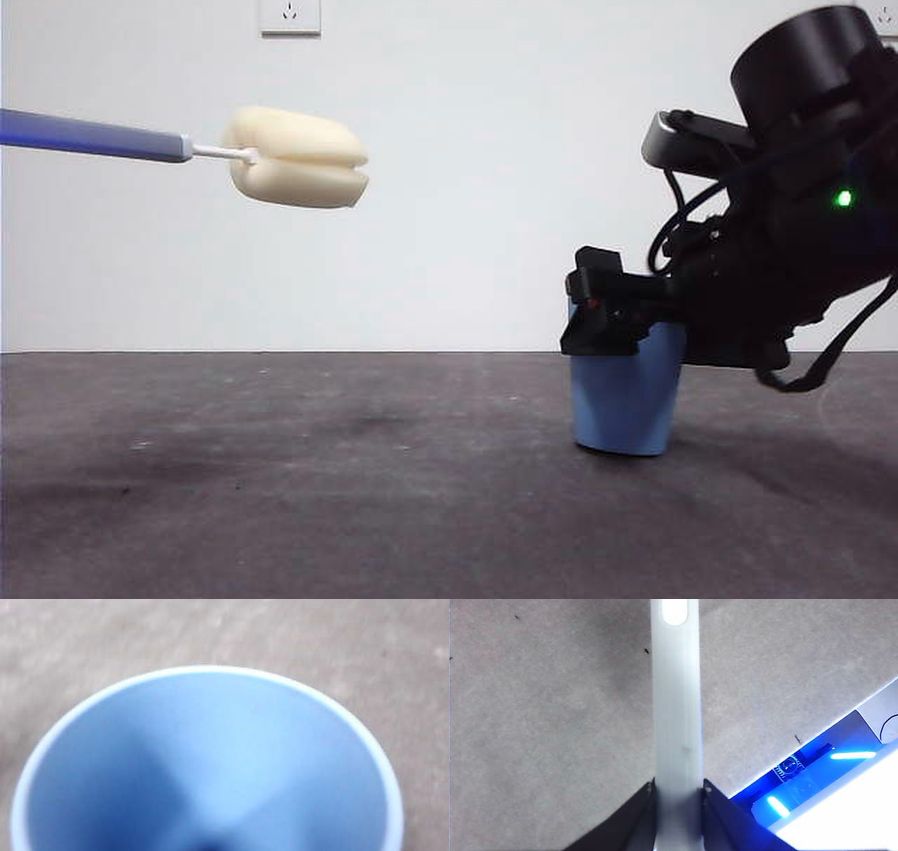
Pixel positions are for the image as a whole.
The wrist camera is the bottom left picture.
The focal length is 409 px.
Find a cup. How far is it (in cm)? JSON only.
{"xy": [206, 816], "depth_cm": 13.8}
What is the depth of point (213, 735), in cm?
11.9
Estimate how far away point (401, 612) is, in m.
0.340
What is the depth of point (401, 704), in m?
0.261
